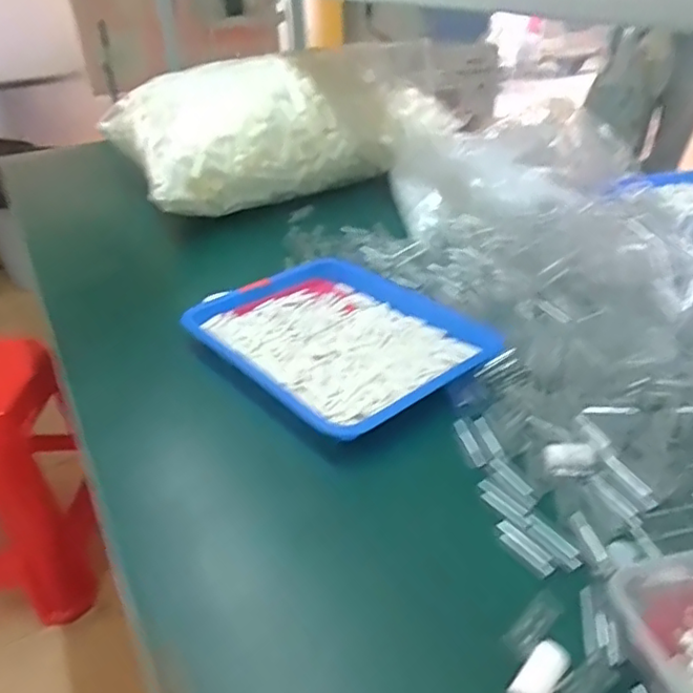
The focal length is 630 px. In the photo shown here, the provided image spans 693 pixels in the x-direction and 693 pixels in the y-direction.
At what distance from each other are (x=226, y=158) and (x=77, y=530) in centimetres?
78.4

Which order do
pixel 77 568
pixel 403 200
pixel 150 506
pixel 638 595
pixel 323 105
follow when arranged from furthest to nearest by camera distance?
pixel 77 568, pixel 323 105, pixel 403 200, pixel 150 506, pixel 638 595

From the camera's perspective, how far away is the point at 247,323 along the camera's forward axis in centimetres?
80.2

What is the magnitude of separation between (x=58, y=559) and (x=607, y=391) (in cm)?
110.1

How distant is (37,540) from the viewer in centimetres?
123.3

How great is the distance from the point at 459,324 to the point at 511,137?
0.490 metres

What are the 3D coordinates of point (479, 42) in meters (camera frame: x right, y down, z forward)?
(0.527, -1.207, 2.477)

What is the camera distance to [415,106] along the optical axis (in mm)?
1226

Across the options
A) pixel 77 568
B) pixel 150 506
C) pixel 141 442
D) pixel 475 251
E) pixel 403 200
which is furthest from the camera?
pixel 77 568

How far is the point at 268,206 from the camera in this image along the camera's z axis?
114.4cm

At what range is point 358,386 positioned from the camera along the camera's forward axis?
68.8cm

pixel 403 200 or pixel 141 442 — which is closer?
pixel 141 442

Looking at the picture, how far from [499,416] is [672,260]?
1.057 ft

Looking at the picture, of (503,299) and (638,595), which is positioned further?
(503,299)

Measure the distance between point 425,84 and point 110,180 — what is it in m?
0.880

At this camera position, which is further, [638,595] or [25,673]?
[25,673]

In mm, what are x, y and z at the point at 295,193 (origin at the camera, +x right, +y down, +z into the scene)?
(-97, -291, 1187)

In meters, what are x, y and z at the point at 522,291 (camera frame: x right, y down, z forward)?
(0.227, -0.071, 0.810)

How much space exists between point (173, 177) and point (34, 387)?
51.1 cm

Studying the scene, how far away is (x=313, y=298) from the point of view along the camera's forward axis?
0.865 meters

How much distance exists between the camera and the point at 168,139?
105.6cm

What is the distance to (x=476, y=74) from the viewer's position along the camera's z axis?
2600 mm

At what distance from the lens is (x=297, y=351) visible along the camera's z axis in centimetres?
75.1
